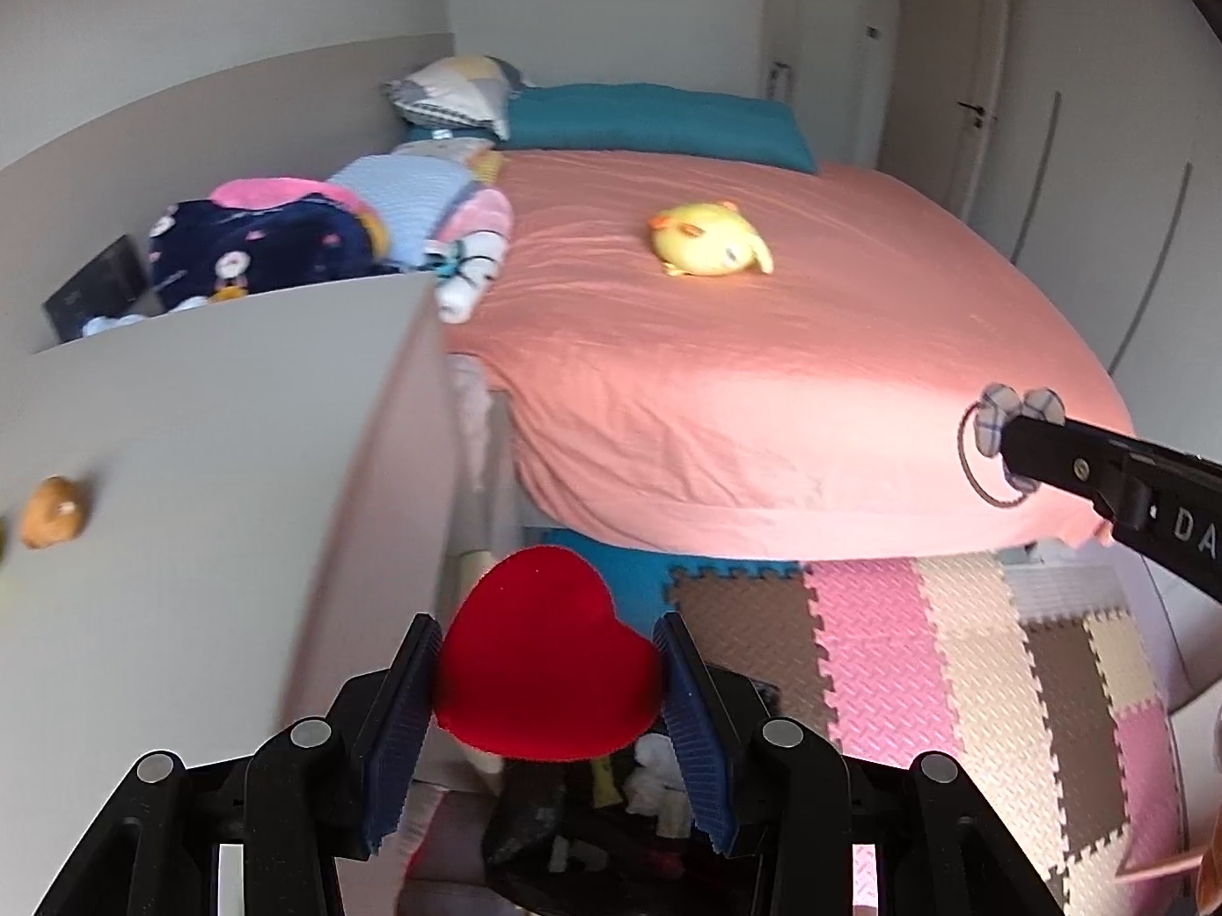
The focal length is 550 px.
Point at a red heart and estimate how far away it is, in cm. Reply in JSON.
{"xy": [539, 675], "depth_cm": 10.0}
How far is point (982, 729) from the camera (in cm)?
75.6
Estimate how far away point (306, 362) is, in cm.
28.2
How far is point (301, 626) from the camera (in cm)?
17.9
